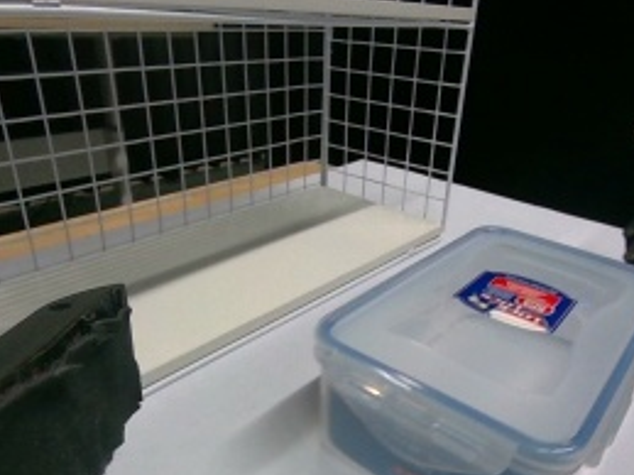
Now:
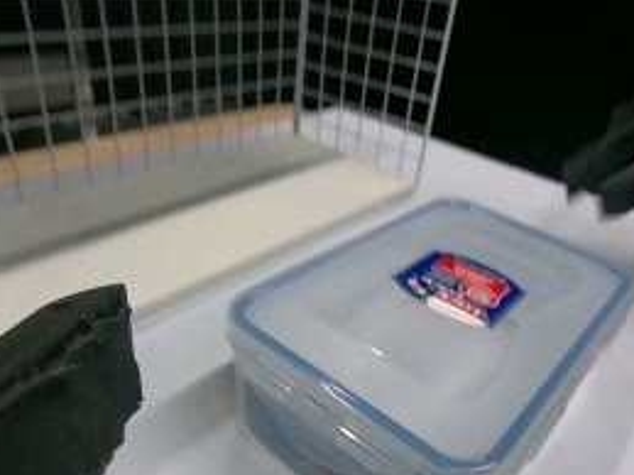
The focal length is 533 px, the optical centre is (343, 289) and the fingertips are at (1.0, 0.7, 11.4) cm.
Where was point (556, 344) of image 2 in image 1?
[613, 344]
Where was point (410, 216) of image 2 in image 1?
[456, 243]
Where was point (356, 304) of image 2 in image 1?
[426, 319]
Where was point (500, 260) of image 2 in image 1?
[547, 276]
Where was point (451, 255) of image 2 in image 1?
[502, 274]
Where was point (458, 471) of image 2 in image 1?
[550, 452]
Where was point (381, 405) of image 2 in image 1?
[469, 402]
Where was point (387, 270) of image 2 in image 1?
[449, 289]
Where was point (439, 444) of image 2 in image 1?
[528, 431]
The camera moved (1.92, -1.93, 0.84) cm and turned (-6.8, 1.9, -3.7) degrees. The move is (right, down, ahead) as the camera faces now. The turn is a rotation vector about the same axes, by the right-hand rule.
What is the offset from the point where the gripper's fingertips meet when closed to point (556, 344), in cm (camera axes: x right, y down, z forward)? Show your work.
In image 1: (613, 344)
Lens distortion: small
With the camera's turn undone = (613, 344) rotated by (6.8, -1.9, 3.7) degrees = (587, 297)
Disparity in y = 297 − 344 = -47 px
Pixels from centre = 297 − 289 = 8 px
Depth = (focal length × move down − pixels from centre × move ahead) ÷ disparity = (533 × (-1.93) − 8 × 0.84) ÷ (-47) = (-1028.69 − 6.72) ÷ (-47) = -1035.41 ÷ (-47) = 22.0 cm
Right of the camera = (x − centre x) × depth ÷ focal length = (556 − 343) × 22.0 ÷ 533 = 8.8 cm
Down from the camera = (y − centre y) × depth ÷ focal length = (344 − 289) × 22.0 ÷ 533 = 2.3 cm
Offset = (right, down, depth) − fingertips = (8.8, 2.3, 22.0) − (1.0, 0.7, 11.4) = (7.8, 1.6, 10.6) cm
If I closed now, would that point be between the fingertips? no
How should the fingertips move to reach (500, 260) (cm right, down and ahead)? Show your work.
In image 1: (547, 276)
Lens distortion: small
With the camera's turn undone = (547, 276) rotated by (6.8, -1.9, 3.7) degrees = (531, 225)
Disparity in y = 225 − 260 = -35 px
Pixels from centre = 225 − 289 = -64 px
Depth = (focal length × move down − pixels from centre × move ahead) ÷ disparity = (533 × (-1.93) − (-64) × 0.84) ÷ (-35) = (-1028.69 − (-53.76)) ÷ (-35) = -974.93 ÷ (-35) = 27.9 cm
Right of the camera = (x − centre x) × depth ÷ focal length = (500 − 343) × 27.9 ÷ 533 = 8.2 cm
Down from the camera = (y − centre y) × depth ÷ focal length = (260 − 289) × 27.9 ÷ 533 = -1.5 cm
Offset = (right, down, depth) − fingertips = (8.2, -1.5, 27.9) − (1.0, 0.7, 11.4) = (7.2, -2.2, 16.5) cm
If I closed now, would that point be between the fingertips? no
